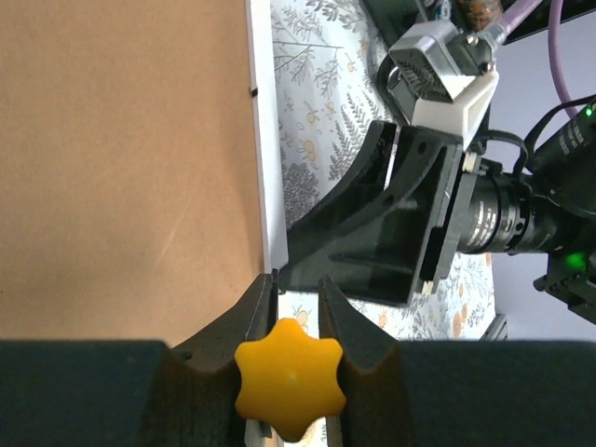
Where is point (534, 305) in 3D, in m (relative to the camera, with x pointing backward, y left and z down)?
(-0.796, -0.478, 0.167)

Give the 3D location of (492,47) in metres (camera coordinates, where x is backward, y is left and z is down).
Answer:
(-0.216, -0.106, -0.096)

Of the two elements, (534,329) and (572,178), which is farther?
(534,329)

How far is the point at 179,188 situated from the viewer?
0.195 metres

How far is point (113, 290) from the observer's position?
0.167 metres

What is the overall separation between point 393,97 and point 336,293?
340 mm

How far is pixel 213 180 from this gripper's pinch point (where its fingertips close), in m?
0.088

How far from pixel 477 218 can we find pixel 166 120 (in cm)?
18.4

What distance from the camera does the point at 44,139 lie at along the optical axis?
0.149 m

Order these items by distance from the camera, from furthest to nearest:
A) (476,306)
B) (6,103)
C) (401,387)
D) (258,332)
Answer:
(476,306) → (6,103) → (258,332) → (401,387)

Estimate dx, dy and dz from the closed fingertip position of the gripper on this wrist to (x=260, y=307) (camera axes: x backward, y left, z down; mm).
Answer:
(44, 9, 2)

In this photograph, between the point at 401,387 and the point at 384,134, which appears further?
the point at 384,134

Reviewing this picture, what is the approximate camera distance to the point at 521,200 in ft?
0.822

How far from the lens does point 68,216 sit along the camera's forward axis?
0.507ft

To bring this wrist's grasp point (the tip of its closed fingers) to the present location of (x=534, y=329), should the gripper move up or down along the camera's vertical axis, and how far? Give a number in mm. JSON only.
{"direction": "down", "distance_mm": 197}

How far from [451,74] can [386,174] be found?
0.072 m

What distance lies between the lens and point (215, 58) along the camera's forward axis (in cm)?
21.7

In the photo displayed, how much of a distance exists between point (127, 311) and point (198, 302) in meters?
0.038

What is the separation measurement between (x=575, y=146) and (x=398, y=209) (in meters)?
0.105

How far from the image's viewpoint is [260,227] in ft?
0.780

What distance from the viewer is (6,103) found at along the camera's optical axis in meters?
0.140

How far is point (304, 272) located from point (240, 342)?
0.489ft

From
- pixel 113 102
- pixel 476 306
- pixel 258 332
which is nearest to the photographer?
pixel 258 332

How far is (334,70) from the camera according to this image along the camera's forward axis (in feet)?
1.149

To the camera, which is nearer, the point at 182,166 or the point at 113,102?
the point at 113,102

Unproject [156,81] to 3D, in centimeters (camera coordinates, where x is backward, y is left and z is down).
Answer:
(-18.8, 6.6, -6.7)

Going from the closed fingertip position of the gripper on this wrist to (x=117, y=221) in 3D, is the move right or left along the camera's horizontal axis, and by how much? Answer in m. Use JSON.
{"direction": "left", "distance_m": 0.076}
